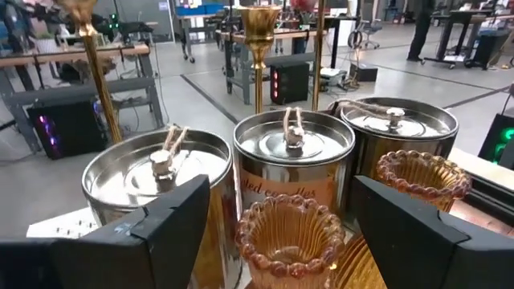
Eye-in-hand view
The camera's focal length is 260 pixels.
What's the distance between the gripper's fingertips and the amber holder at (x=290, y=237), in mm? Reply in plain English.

The separation between the fingertips and the amber holder at (x=290, y=237) measures 19 mm.

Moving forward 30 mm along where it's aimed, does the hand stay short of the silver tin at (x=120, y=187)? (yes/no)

no

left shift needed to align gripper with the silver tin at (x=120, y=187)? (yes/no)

yes

